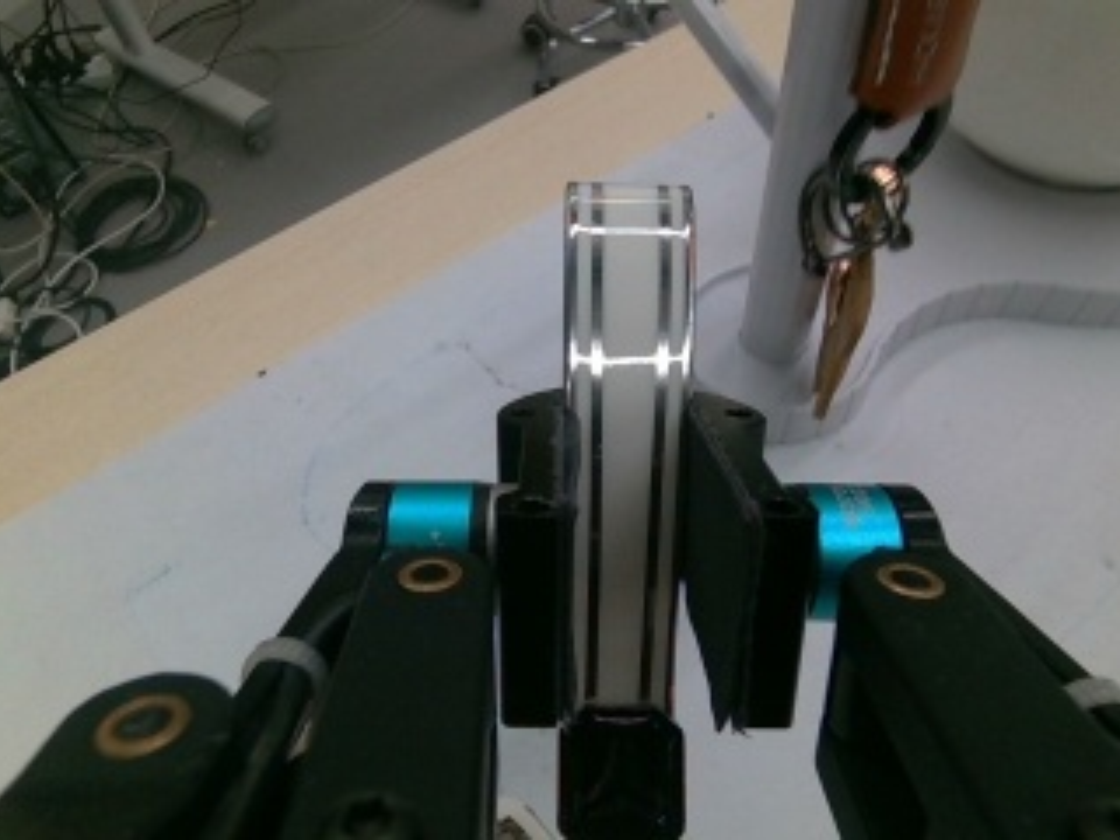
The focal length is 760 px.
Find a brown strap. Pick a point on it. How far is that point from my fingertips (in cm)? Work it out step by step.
Where the fingertips would meet: pixel (614, 469), depth ≈ 11.4 cm
Brown strap: pixel (897, 89), depth ≈ 13.2 cm
Forward = object depth − fingertip depth = 13.2 − 11.4 = 1.8 cm
Right of the fingertips ≈ 5.1 cm
Down from the fingertips ≈ -6.5 cm
Straight-line distance = √(forward² + right² + down²) = √(1.8² + 5.1² + (-6.5)²) = 8.5 cm
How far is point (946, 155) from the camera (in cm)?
25.8
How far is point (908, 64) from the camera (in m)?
0.13
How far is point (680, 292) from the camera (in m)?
0.10
